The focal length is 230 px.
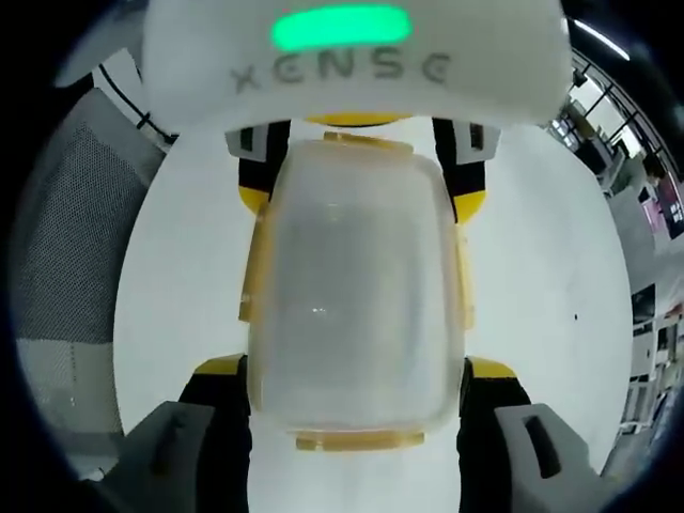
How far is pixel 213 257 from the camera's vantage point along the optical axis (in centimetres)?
17.2

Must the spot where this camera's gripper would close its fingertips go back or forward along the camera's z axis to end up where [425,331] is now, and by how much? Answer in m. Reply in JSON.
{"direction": "forward", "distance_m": 0.030}

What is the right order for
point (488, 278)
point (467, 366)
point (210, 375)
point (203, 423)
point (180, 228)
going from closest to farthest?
point (203, 423) → point (210, 375) → point (467, 366) → point (180, 228) → point (488, 278)

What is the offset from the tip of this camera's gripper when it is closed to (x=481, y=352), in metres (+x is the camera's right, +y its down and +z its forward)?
(0.113, 0.031, 0.047)

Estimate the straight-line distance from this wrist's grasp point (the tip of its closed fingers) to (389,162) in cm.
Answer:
15.3

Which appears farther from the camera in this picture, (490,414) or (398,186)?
(398,186)

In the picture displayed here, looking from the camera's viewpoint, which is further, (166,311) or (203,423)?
(166,311)

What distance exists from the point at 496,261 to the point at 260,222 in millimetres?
231

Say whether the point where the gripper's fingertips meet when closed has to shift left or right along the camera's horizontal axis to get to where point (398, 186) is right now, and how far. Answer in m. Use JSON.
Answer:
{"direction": "right", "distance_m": 0.030}

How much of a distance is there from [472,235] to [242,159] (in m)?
0.220

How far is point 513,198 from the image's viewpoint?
248mm

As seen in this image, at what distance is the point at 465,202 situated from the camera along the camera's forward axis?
0.114 metres

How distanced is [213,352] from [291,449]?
102mm

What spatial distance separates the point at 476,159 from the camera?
0.284 ft

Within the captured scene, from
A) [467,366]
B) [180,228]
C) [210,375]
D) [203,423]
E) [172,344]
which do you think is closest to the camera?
[203,423]

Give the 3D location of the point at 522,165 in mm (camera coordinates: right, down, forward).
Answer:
(302, -167, 285)

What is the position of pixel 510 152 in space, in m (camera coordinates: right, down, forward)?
(0.282, -0.190, 0.290)

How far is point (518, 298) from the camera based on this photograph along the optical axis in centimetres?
19.9

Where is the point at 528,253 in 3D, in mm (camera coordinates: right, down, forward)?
(226, -8, 221)

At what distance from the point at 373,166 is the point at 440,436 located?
9.83 inches

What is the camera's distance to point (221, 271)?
0.170 meters

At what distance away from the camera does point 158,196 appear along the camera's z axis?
0.602ft

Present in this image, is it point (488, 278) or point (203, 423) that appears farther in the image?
point (488, 278)

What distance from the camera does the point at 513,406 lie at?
0.063 meters

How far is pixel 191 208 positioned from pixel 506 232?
1.146 ft

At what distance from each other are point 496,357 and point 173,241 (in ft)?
1.102

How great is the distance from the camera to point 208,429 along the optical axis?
5.7 cm
